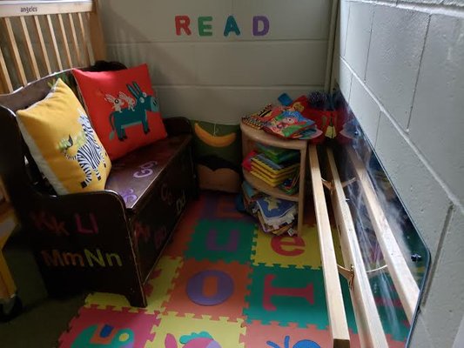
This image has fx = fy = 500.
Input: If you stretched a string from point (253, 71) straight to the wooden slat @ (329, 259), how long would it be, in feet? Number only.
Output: 3.7
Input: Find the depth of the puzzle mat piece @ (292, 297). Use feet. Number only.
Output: 6.2
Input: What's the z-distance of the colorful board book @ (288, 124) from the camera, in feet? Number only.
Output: 7.0
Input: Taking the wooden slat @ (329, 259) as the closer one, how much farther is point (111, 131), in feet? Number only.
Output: 1.9
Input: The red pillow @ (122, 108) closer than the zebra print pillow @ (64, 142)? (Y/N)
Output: N
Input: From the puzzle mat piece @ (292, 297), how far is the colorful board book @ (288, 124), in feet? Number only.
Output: 2.3
